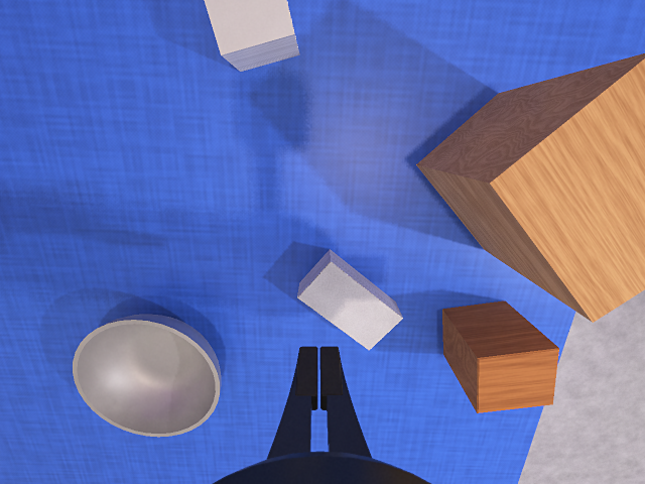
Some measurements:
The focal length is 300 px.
depth of the spot at pixel x=599, y=326	121.2 cm.
depth at the spot at pixel x=155, y=273	21.5 cm.
nearest to cam (the spot at pixel x=463, y=137|the block located at x=253, y=31)	The block located at x=253, y=31.
distance camera to the bowl located at x=148, y=375	23.7 cm.
true distance the bowl located at x=148, y=375 to the block located at x=253, y=31	24.6 cm.
the spot at pixel x=120, y=125 depth	18.4 cm.
distance from camera to the spot at pixel x=541, y=119	11.5 cm.
